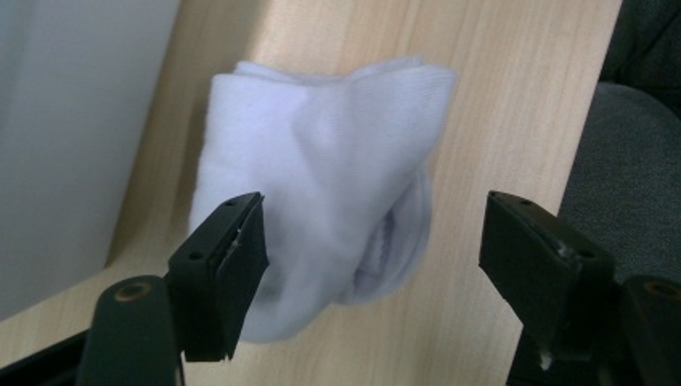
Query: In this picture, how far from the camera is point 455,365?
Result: 6.1 inches
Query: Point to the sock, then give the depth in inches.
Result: 320,184, 4.7 inches
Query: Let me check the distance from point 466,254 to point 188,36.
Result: 5.9 inches
